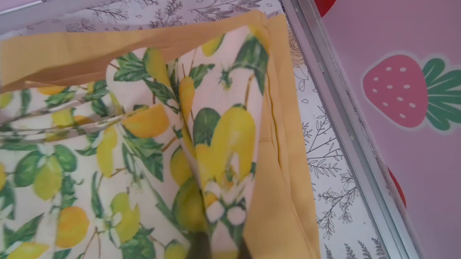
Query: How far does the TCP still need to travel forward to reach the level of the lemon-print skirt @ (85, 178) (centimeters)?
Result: 4.3
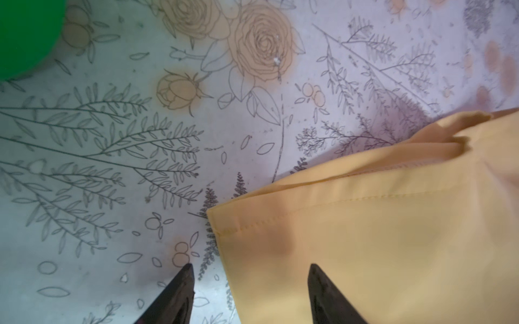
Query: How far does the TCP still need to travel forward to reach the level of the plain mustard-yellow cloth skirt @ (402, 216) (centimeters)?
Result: 3.3
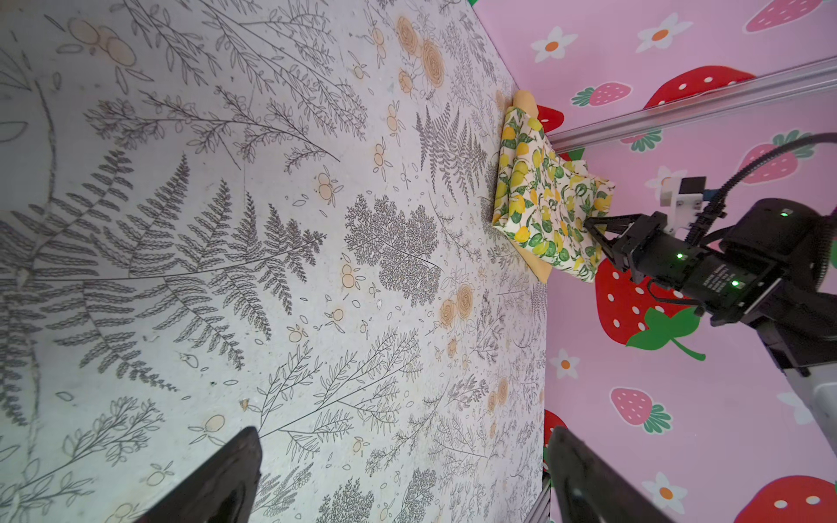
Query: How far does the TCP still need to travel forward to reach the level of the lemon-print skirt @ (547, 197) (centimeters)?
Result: 36.3
